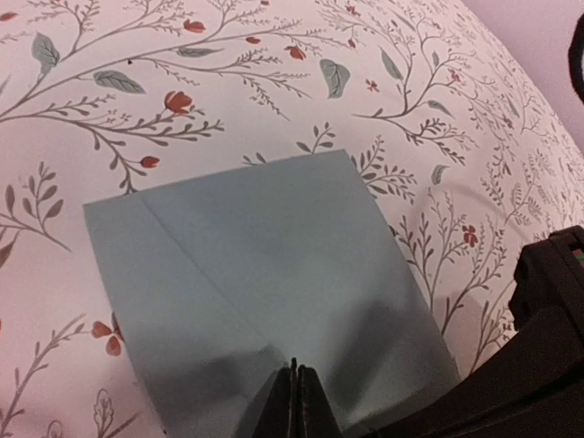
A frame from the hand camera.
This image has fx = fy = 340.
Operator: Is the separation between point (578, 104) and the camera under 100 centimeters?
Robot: yes
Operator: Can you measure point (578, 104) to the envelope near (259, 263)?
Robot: 62.8 centimeters
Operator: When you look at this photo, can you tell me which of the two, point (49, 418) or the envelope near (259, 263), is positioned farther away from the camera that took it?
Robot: the envelope near (259, 263)
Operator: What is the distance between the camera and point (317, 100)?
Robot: 15.9 centimeters
